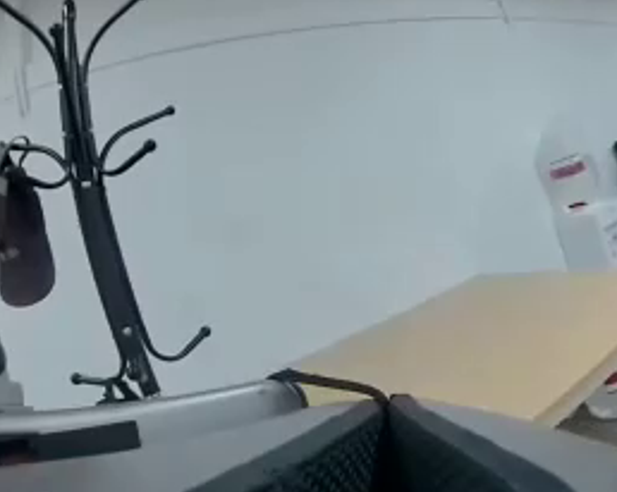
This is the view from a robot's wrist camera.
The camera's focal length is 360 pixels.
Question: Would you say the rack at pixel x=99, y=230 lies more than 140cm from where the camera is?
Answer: No.

